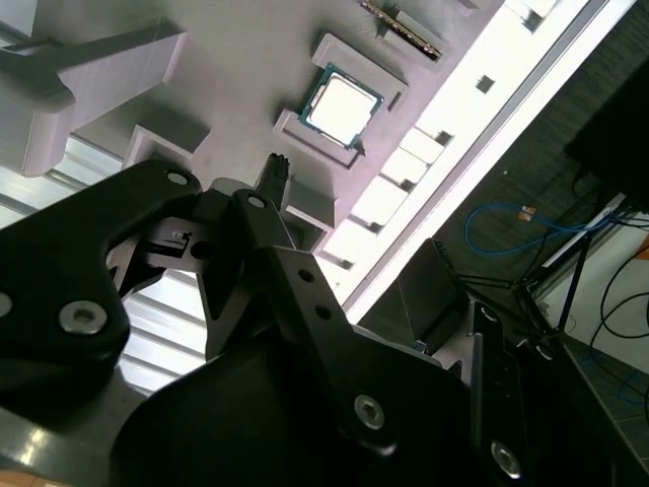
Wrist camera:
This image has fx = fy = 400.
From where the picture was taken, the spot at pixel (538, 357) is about 10.9 cm away.
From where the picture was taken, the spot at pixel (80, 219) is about 7.8 cm away.
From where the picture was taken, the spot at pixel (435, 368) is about 9.2 cm away.
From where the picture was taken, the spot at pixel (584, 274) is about 121.6 cm away.
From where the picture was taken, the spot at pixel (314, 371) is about 6.8 cm away.
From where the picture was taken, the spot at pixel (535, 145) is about 112.6 cm away.
